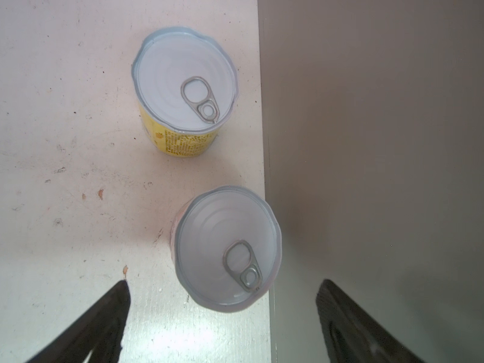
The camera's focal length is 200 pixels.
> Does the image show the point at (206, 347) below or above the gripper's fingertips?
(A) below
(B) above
(A)
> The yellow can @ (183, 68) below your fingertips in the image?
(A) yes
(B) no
(B)
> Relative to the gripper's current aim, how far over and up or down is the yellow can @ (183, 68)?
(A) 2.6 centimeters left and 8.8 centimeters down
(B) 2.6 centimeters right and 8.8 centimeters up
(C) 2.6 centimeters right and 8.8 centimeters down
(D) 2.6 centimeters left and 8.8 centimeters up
(D)
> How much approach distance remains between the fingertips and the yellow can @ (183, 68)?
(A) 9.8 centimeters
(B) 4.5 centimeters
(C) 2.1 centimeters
(A)
